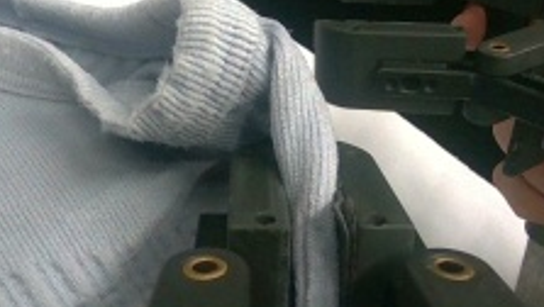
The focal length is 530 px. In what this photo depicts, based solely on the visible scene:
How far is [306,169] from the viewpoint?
3.65 inches

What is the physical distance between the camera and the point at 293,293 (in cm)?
8.8

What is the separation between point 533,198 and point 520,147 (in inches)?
1.77

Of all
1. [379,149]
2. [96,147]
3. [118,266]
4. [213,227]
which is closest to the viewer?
[213,227]

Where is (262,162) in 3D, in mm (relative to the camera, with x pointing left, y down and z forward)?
(2, 2, 102)

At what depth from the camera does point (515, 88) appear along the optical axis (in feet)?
0.440

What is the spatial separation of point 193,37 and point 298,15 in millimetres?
327

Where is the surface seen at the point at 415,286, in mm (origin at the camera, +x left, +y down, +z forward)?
(-19, 17, 69)

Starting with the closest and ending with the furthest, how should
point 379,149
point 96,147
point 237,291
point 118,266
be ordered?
point 237,291 < point 118,266 < point 96,147 < point 379,149

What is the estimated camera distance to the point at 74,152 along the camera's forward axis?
15.9 cm

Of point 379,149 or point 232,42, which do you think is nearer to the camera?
point 232,42

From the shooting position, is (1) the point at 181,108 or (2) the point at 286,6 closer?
(1) the point at 181,108

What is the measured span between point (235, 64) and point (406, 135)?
255mm

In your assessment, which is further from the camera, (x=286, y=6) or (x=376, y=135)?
(x=286, y=6)

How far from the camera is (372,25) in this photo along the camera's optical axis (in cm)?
14.4

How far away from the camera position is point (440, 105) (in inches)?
5.75

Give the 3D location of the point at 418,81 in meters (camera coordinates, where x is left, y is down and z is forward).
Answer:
(-0.039, -0.019, 0.143)

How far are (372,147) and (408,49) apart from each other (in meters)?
0.183

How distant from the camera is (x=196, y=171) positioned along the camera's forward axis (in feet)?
0.472

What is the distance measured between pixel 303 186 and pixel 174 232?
5.4 cm

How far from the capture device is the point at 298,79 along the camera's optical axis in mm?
101

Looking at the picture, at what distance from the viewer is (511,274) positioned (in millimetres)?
302

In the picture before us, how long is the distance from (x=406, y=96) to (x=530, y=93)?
0.099 feet
